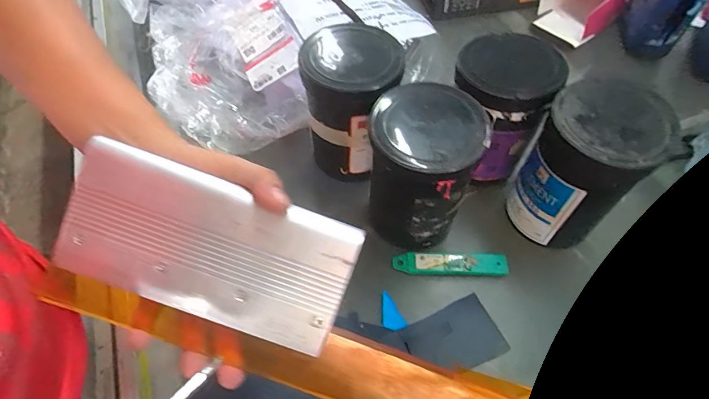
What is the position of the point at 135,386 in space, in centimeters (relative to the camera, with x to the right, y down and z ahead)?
(-20.8, 17.7, 39.8)

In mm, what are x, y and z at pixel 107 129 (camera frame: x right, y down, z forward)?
(-177, -50, 301)

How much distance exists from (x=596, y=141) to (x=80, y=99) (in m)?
0.411

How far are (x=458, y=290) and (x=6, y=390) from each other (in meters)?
0.378

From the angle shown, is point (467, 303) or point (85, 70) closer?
point (85, 70)

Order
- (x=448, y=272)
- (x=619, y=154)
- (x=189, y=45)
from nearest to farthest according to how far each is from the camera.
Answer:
1. (x=619, y=154)
2. (x=448, y=272)
3. (x=189, y=45)

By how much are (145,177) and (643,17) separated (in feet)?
2.268

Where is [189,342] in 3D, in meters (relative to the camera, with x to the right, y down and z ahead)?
(-0.115, 0.099, 0.291)

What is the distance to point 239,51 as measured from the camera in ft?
1.943

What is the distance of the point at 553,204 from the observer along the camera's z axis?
1.380 ft

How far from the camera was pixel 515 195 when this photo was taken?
1.566 ft

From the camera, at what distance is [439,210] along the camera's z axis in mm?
412

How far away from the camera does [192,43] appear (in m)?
0.602

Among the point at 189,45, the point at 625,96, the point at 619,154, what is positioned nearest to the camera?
the point at 619,154

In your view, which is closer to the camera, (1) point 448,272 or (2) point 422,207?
(2) point 422,207

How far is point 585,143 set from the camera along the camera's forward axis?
0.361 meters

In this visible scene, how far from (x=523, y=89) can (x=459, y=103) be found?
0.066 metres

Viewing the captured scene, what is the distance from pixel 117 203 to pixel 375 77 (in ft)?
0.833

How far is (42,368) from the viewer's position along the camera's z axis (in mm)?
282

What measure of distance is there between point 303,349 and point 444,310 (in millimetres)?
202

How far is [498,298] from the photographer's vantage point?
0.450 m

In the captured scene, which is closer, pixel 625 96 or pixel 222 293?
pixel 222 293

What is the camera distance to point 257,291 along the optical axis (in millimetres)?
284
